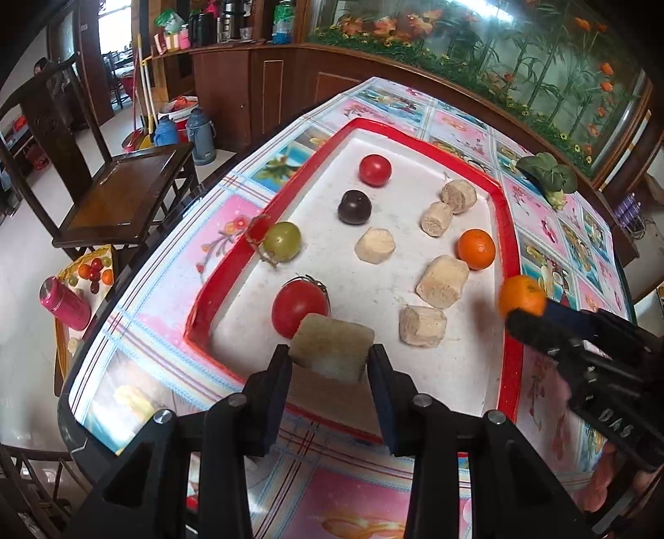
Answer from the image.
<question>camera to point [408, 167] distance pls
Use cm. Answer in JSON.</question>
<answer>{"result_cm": 25.9}</answer>
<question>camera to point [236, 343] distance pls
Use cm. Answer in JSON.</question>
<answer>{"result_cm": 14.2}</answer>
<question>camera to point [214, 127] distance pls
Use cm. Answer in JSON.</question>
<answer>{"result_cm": 123.0}</answer>
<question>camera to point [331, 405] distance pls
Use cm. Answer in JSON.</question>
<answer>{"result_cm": 13.2}</answer>
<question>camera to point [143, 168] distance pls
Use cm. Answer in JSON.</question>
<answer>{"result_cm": 56.9}</answer>
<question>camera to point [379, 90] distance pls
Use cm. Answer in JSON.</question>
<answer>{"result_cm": 39.7}</answer>
